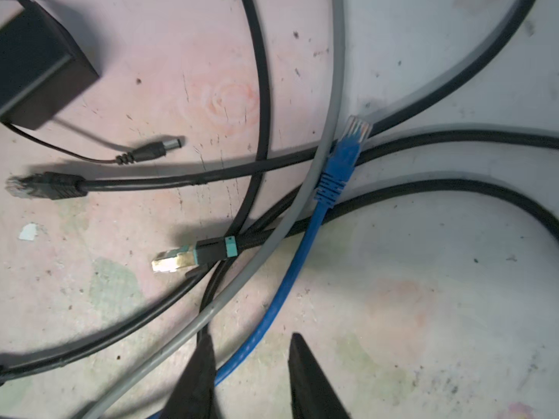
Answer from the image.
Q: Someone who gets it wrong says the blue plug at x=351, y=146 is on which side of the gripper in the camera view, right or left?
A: Left
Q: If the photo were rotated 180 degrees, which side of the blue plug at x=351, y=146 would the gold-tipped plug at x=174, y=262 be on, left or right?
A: Right
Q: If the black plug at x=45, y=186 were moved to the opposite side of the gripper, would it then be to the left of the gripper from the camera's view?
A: No
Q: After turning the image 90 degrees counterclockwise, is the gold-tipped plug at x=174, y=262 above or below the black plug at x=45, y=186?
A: Above
